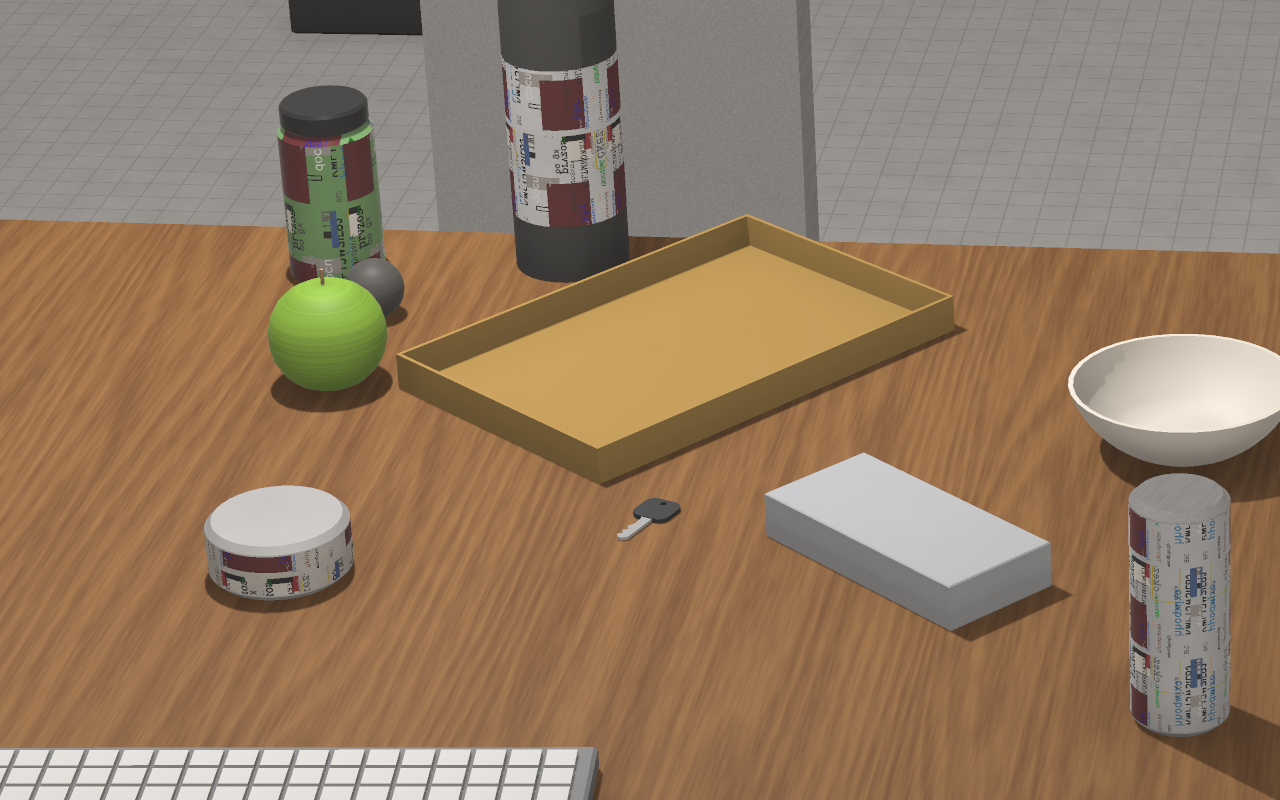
(1) 1 m: is the bowl at [1179, 397] farther than that from the camera?
Solution: yes
(2) In this picture, how far from the camera is the tray at [673, 346] in m? No need to be exact.
Solution: 2.8 m
(3) Distance of the key at [650, 514] from the lens in m? No need to be exact.
Solution: 2.6 m
(4) Give the depth of the surface at [943, 534] relative to the camera. Give it in m. No need to be exact.
Solution: 2.5 m
(5) For this image, determine the depth of the box at [908, 541]. Give it in m. No need to be exact.
Solution: 2.5 m
